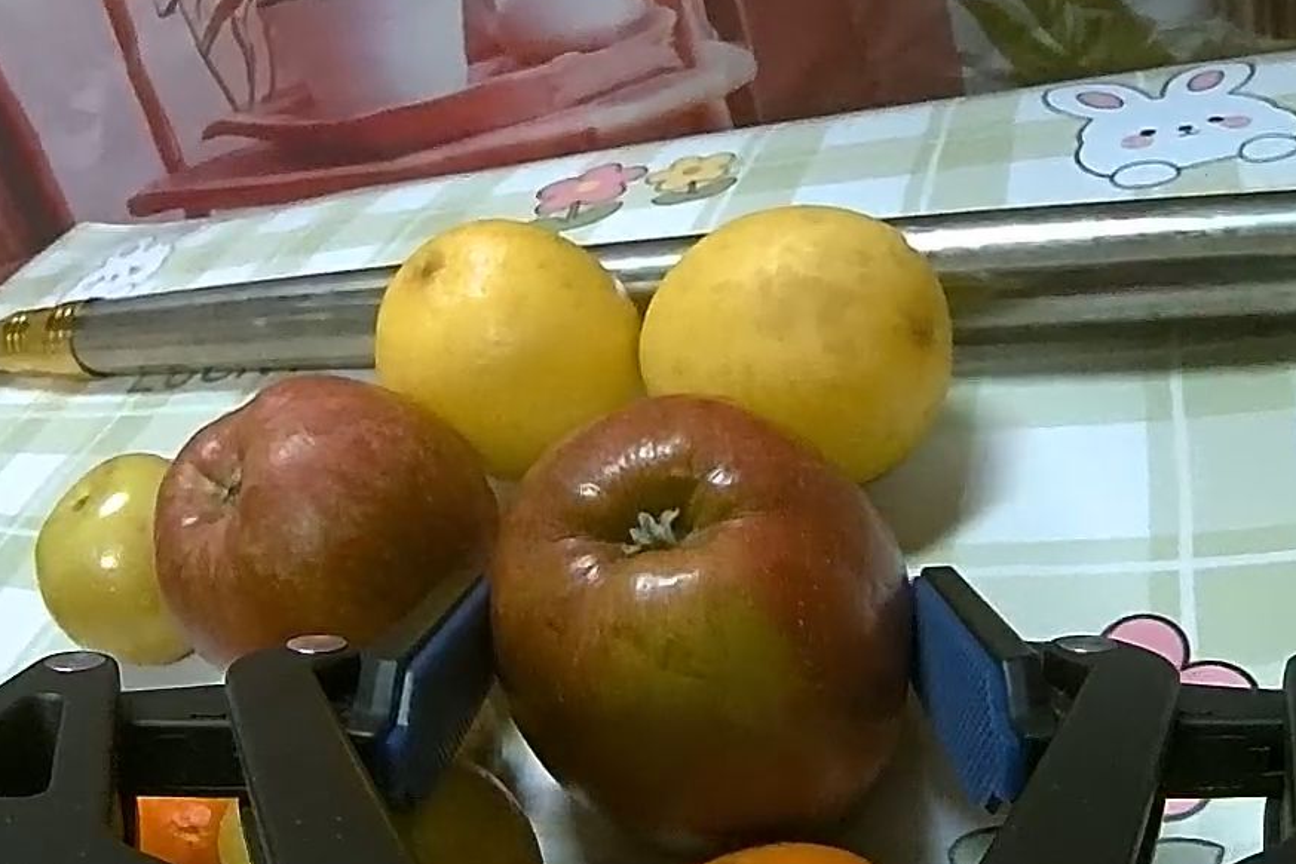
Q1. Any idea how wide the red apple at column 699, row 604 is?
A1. 50 mm

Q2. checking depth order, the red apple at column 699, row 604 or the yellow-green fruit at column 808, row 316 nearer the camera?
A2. The red apple

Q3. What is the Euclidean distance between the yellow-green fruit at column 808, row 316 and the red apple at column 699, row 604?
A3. 82 mm

